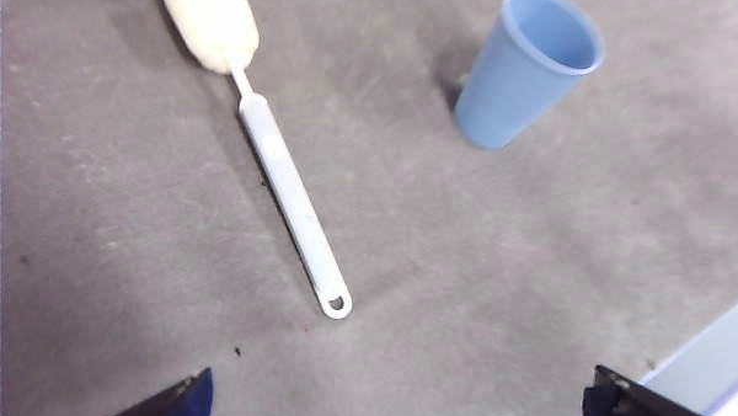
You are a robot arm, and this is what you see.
Q: How far should I advance the hand so its fingertips are level with the cup at pixel (523, 70)? Roughly is fine. Tell me briefly.
A: The cup at pixel (523, 70) is 32 cm ahead.
Q: Along the approach direction, how far must the gripper still advance to reach the brush at pixel (281, 181)? Roughly is fine. Tell me briefly.
A: 27 cm in the pointing direction.
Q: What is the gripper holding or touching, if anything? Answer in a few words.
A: Nothing visible
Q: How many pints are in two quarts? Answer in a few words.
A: Four pints
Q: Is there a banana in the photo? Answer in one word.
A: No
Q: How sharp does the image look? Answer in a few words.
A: Somewhat soft and blurry
